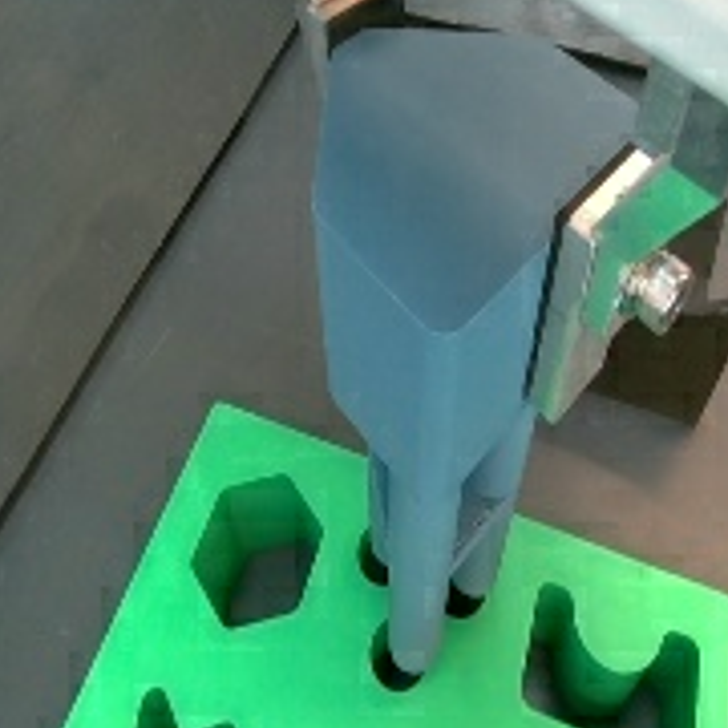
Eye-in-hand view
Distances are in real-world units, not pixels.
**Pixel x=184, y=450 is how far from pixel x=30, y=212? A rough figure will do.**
131 mm.

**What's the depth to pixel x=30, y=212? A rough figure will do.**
361 mm.

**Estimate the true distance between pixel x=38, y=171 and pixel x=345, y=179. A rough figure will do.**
285 mm.

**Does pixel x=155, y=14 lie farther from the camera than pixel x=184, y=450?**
Yes.

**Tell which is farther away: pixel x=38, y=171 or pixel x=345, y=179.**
Pixel x=38, y=171.

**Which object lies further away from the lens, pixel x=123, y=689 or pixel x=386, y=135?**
Pixel x=123, y=689.

